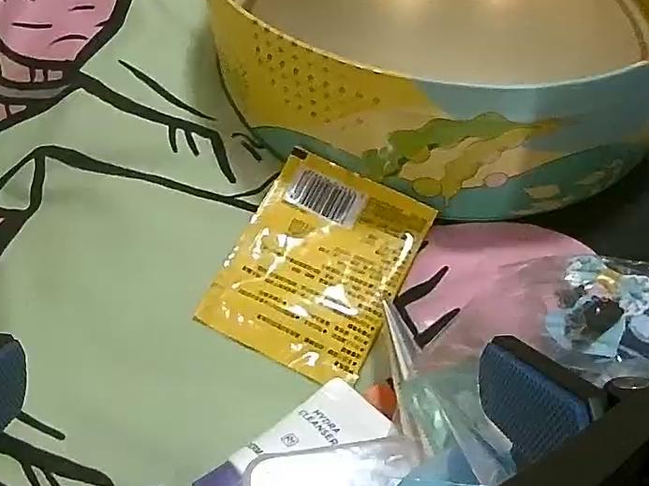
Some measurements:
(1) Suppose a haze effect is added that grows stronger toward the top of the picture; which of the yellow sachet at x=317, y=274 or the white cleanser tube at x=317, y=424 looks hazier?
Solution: the yellow sachet
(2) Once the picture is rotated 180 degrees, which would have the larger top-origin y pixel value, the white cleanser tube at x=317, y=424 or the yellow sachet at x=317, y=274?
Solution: the yellow sachet
